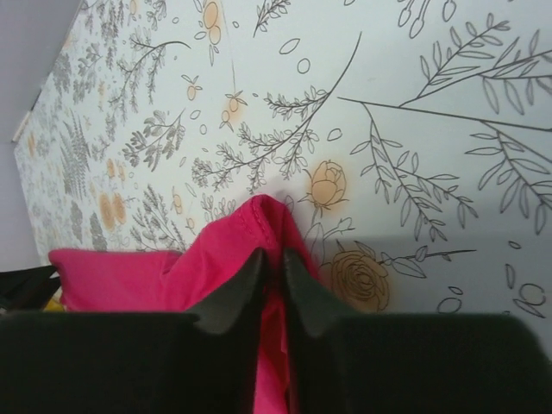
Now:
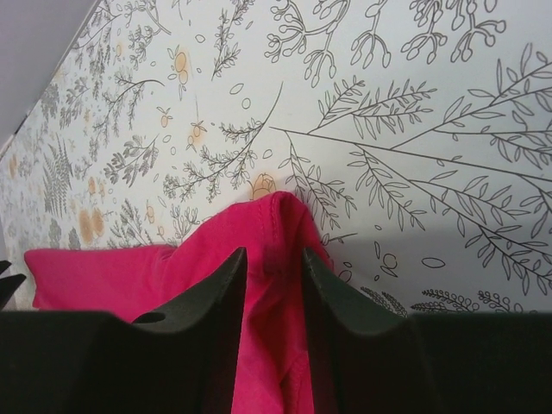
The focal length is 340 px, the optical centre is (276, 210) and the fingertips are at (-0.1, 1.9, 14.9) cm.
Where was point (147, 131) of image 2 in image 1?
[170, 105]
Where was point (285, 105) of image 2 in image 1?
[363, 66]
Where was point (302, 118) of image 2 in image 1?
[391, 84]
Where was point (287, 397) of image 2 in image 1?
out of view
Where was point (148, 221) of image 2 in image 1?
[175, 211]
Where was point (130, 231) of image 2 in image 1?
[155, 221]
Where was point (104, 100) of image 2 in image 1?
[119, 69]
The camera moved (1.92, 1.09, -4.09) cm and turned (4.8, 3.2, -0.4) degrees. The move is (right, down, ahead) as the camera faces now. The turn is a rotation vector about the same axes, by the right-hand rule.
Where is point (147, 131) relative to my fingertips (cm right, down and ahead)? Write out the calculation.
Same point in image 1: (170, 105)
Lens distortion: small
Corrected for the turn = (170, 105) rotated by (-4.8, -3.2, 0.4) degrees = (152, 133)
Disparity in x = 152 − 147 = 5 px, too small to triangulate
Depth by eye ≈ 25.5 cm
Right of the camera = (x − centre x) × depth ÷ focal length = (147 − 276) × 25.5 ÷ 340 = -9.7 cm
Down from the camera = (y − centre y) × depth ÷ focal length = (131 − 210) × 25.5 ÷ 340 = -5.9 cm
Offset = (right, down, depth) − fingertips = (-9.7, -5.9, 25.5) − (-0.1, 1.9, 14.9) = (-9.6, -7.8, 10.6) cm
Would the fingertips close on that exact spot? no
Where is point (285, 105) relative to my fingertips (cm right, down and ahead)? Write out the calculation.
Same point in image 1: (363, 66)
Lens distortion: small
Corrected for the turn = (363, 66) rotated by (-4.8, -3.2, 0.4) degrees = (342, 101)
Disparity in x = 342 − 285 = 57 px
Pixels from centre = 342 − 276 = 66 px
Depth = (focal length × move right − pixels from centre × move ahead) ÷ disparity = (340 × 1.92 − 66 × (-4.09)) ÷ 57 = (652.8 − (-269.94)) ÷ 57 = 922.74 ÷ 57 = 16.2 cm
Right of the camera = (x − centre x) × depth ÷ focal length = (285 − 276) × 16.2 ÷ 340 = 0.4 cm
Down from the camera = (y − centre y) × depth ÷ focal length = (105 − 210) × 16.2 ÷ 340 = -5.0 cm
Offset = (right, down, depth) − fingertips = (0.4, -5.0, 16.2) − (-0.1, 1.9, 14.9) = (0.5, -6.9, 1.3) cm
Would the fingertips close on that exact spot? no
